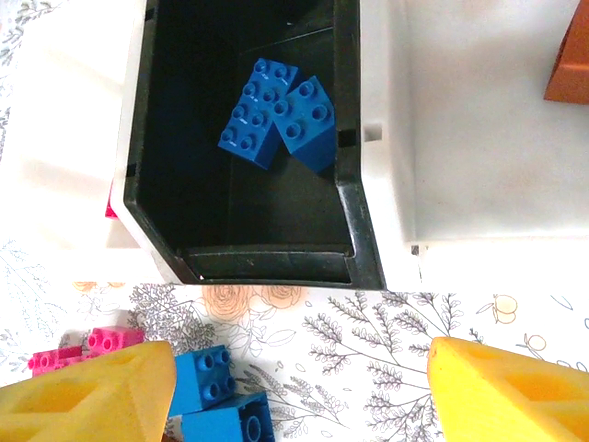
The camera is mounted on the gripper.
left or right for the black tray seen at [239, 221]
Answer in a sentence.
In this image, the black tray seen at [239, 221] sits on the gripper's left.
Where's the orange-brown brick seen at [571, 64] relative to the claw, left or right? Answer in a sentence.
To bring the tool in line with the orange-brown brick seen at [571, 64], nudge it right.
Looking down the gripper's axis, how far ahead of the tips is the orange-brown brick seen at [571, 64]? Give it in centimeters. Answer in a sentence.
The forward distance from the fingertips along the approach axis to the orange-brown brick seen at [571, 64] is 9.0 centimetres.
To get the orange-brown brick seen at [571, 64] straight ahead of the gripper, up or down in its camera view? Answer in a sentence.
From the wrist cam's viewpoint, getting the tool on the orange-brown brick seen at [571, 64] means going up.
